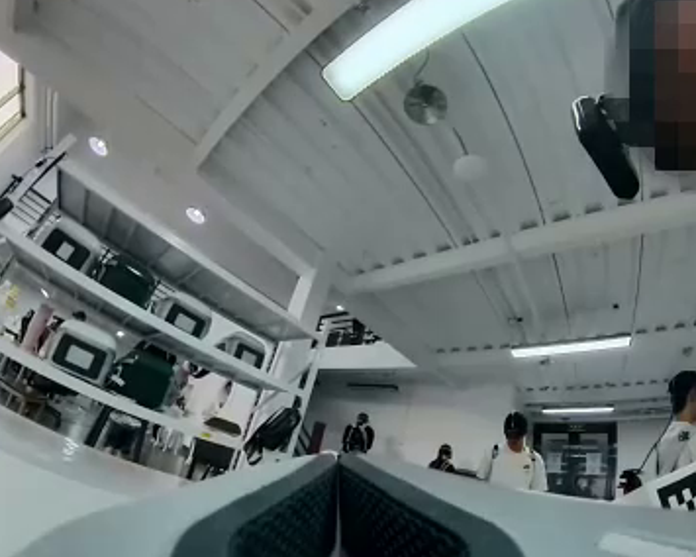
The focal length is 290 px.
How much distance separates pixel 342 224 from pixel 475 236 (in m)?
1.17

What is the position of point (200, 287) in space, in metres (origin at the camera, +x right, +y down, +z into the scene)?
(-1.006, 0.047, 1.898)

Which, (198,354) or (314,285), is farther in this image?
(314,285)

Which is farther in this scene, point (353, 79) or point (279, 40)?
point (279, 40)

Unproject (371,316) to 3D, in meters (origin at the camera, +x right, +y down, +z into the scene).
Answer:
(0.286, 0.459, 3.540)

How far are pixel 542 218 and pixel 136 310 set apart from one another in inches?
106.92

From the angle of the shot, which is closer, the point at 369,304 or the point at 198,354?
the point at 198,354

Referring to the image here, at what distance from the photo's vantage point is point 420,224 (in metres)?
2.47

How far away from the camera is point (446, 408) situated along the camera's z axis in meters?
4.85

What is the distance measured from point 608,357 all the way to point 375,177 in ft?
13.14

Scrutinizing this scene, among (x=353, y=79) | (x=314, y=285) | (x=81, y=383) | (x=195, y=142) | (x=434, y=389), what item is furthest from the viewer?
(x=434, y=389)

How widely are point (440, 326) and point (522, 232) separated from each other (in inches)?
75.19

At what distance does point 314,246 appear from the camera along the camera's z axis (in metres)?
3.00

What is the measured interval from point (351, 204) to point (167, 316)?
1656 millimetres

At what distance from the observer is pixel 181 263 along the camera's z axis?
65.37 inches

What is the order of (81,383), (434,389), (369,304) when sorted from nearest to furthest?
(81,383) → (369,304) → (434,389)

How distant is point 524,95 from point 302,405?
2.33 m

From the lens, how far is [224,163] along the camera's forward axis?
7.769ft

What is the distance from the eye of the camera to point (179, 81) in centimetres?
175.4

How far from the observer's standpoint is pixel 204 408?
4.52 m

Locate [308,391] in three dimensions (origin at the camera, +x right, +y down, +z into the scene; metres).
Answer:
(-0.267, 0.771, 1.917)

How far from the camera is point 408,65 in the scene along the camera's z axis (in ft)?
4.90

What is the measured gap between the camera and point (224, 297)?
1.92 metres
